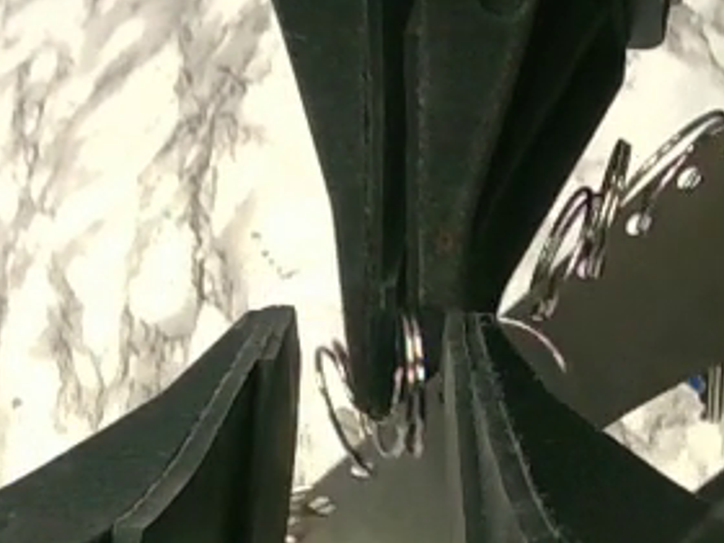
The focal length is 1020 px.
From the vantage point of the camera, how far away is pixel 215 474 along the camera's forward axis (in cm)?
10.7

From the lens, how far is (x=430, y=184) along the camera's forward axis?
0.495ft

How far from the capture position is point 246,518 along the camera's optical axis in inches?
4.87

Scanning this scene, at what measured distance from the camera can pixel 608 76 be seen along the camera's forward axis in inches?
7.18

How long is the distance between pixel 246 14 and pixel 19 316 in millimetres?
247

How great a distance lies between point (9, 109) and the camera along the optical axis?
0.752m

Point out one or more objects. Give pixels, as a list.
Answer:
- thin silvery wire keyring [415,352]

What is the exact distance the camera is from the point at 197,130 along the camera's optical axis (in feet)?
2.123

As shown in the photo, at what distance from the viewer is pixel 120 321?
1.934 ft

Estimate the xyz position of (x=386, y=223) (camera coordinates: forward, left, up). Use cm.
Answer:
(15.7, -0.4, 0.8)

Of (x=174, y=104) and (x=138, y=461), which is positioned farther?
(x=174, y=104)

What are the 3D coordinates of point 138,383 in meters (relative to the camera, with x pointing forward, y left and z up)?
(0.560, 0.121, -0.060)

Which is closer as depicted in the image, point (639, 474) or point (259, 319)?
point (639, 474)

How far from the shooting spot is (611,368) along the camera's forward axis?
167mm

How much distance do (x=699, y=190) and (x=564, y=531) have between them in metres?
0.092

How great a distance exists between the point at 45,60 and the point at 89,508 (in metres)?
0.738

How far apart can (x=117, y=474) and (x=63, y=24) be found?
0.750 metres

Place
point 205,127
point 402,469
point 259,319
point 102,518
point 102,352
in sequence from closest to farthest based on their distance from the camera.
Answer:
point 102,518 < point 259,319 < point 402,469 < point 102,352 < point 205,127
